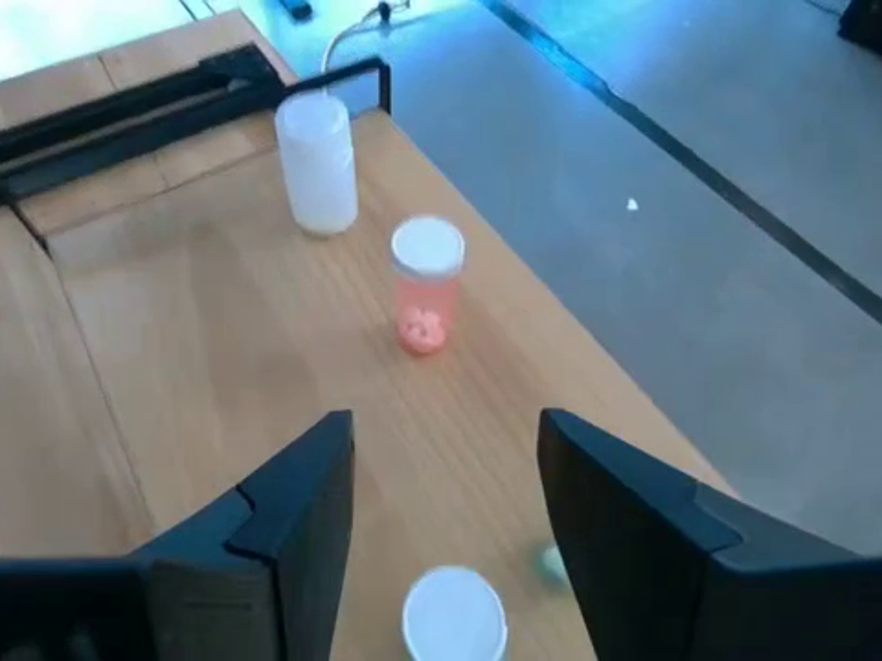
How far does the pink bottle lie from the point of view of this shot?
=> 21.9cm
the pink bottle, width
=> 2.3cm
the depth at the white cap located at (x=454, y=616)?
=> 14.9cm
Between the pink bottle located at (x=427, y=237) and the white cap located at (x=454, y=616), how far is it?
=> 12.7cm
